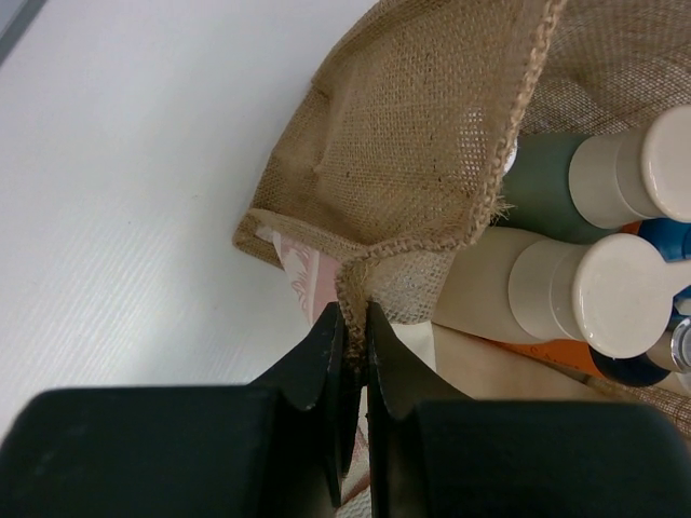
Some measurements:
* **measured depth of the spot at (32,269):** 25.9 centimetres
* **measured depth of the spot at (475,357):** 28.9 centimetres
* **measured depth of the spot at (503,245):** 21.4 centimetres
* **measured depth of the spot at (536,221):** 22.5 centimetres
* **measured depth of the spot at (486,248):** 22.2 centimetres
